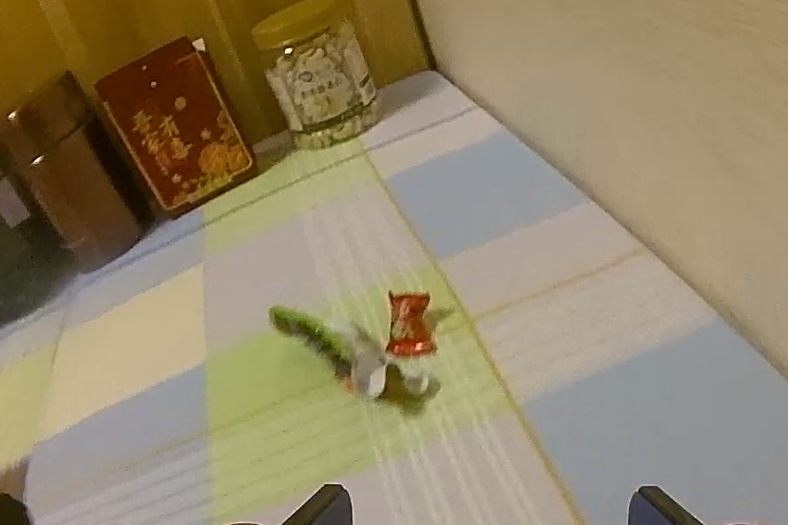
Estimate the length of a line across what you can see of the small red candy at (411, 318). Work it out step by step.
Physical size ≈ 3.8 cm
Edge pixels: (411, 356), (412, 293)
Apparent size = √((412 - 411)² + (356 - 293)²) = 63 px
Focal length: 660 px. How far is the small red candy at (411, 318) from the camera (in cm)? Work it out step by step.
Distance from the camera = focal length × physical size / apparent size = 660 × 3.8 / 63 = 39.8 cm
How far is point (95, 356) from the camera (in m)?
0.486
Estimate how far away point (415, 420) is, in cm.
34.6
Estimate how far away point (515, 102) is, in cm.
52.4
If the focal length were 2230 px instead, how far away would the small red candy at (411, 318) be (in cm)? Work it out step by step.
Distance from the camera = focal length × physical size / apparent size = 2230 × 3.8 / 63 = 134.5 cm
